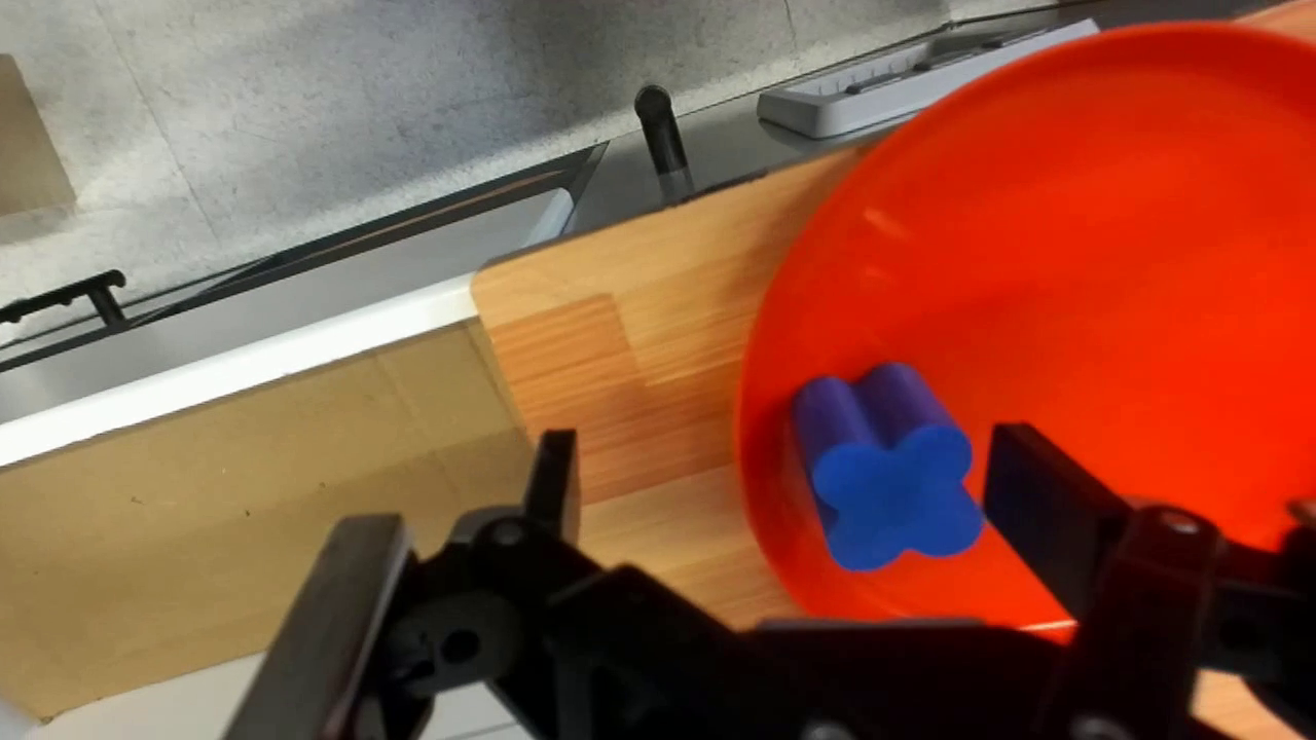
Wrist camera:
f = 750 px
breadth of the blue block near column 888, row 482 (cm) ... 3.7
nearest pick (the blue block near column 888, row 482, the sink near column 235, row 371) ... blue block
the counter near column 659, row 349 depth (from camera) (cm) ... 20.9
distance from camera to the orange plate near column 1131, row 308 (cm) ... 19.4
